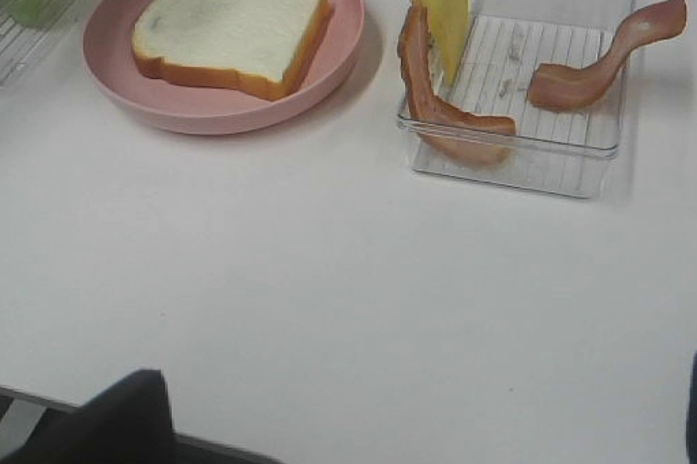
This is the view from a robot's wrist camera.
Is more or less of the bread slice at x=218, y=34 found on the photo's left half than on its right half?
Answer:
more
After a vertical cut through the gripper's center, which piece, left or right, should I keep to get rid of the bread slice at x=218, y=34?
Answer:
right
